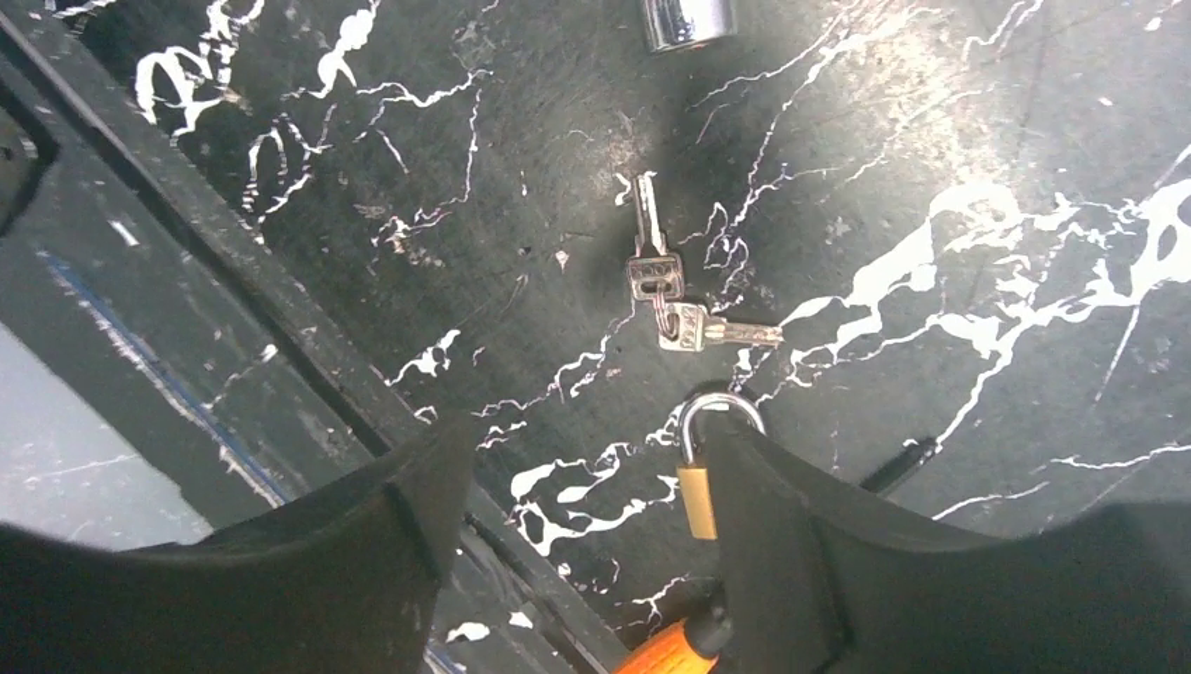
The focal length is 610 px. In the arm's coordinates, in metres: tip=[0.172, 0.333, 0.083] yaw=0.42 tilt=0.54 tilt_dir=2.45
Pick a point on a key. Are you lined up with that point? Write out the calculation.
Key: pixel (655, 266)
Going straight down, the gripper lands at: (623, 318)
Error right in the image ~ 0.011 m
Error up in the image ~ 0.020 m
Image right, in the arm's axes = (cos(yaw), sin(yaw)) = (cos(0.42), sin(0.42)) = (0.913, 0.408)
Image up, in the arm's axes = (-sin(yaw), cos(yaw)) = (-0.408, 0.913)
Move = error right * image right + error up * image up = 0.011 * (0.913, 0.408) + 0.020 * (-0.408, 0.913) = (0.002, 0.023) m
Goal = tip + move = (0.172, 0.333) + (0.002, 0.023) = (0.174, 0.356) m
Length of the move = sqrt(0.002**2 + 0.023**2) = 0.023 m
Lined up (within 0.02 m)? 0.023 >= 0.02, so no
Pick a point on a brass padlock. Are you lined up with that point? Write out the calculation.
Brass padlock: pixel (712, 400)
Going straight down, the gripper lands at: (623, 318)
Error right in the image ~ 0.033 m
Error up in the image ~ -0.027 m
Image right, in the arm's axes = (cos(yaw), sin(yaw)) = (cos(0.42), sin(0.42)) = (0.913, 0.408)
Image up, in the arm's axes = (-sin(yaw), cos(yaw)) = (-0.408, 0.913)
Move = error right * image right + error up * image up = 0.033 * (0.913, 0.408) + (-0.027) * (-0.408, 0.913) = (0.041, -0.011) m
Goal = tip + move = (0.172, 0.333) + (0.041, -0.011) = (0.213, 0.322) m
Length of the move = sqrt(0.041**2 + (-0.011)**2) = 0.042 m
Lined up (within 0.02 m)? 0.042 >= 0.02, so no
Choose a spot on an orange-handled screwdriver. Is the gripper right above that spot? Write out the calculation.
Orange-handled screwdriver: pixel (684, 646)
Going straight down, the gripper lands at: (623, 318)
Error right in the image ~ 0.031 m
Error up in the image ~ -0.134 m
Image right, in the arm's axes = (cos(yaw), sin(yaw)) = (cos(0.42), sin(0.42)) = (0.913, 0.408)
Image up, in the arm's axes = (-sin(yaw), cos(yaw)) = (-0.408, 0.913)
Move = error right * image right + error up * image up = 0.031 * (0.913, 0.408) + (-0.134) * (-0.408, 0.913) = (0.083, -0.110) m
Goal = tip + move = (0.172, 0.333) + (0.083, -0.110) = (0.255, 0.223) m
Length of the move = sqrt(0.083**2 + (-0.110)**2) = 0.138 m
Lined up (within 0.02 m)? 0.138 >= 0.02, so no
